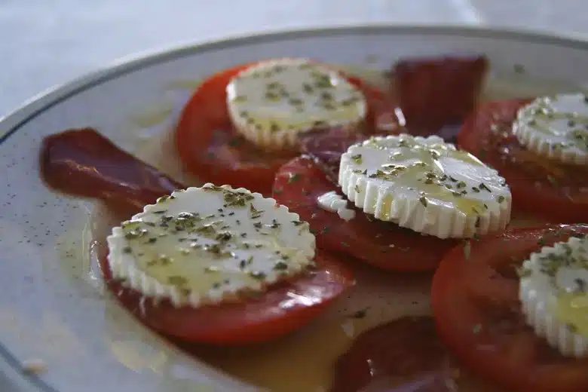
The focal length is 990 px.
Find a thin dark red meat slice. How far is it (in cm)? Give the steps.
Position in the image: (438, 91)
Edge pixels: (402, 109), (488, 67)
Span in pixels = √((488 − 402)² + (109 − 67)²) = 96 px
Real span ≈ 3.8 cm
Distance from the camera = focal length × real span ÷ span in pixels = 990 × 3.8 ÷ 96 = 39.2 cm
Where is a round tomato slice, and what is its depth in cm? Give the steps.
Position in the image: (242, 313)
Edge pixels: (138, 318), (353, 284)
Span in pixels = √((353 − 138)² + (318 − 284)²) = 218 px
Real span ≈ 6.0 cm
Distance from the camera = focal length × real span ÷ span in pixels = 990 × 6.0 ÷ 218 = 27.2 cm
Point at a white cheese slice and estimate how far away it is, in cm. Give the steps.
Position in the image: (209, 246)
Edge pixels: (108, 255), (313, 237)
Span in pixels = √((313 − 108)² + (255 − 237)²) = 206 px
Real span ≈ 5.9 cm
Distance from the camera = focal length × real span ÷ span in pixels = 990 × 5.9 ÷ 206 = 28.4 cm
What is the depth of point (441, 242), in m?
0.305
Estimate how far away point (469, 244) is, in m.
0.294
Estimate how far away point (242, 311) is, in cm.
27.1
